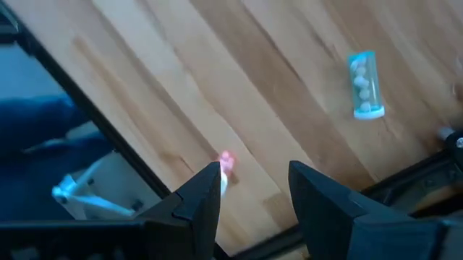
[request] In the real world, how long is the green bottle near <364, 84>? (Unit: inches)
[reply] 2.6
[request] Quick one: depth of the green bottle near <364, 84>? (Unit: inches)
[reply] 9.0
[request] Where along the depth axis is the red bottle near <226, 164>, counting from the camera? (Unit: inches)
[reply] 11.8
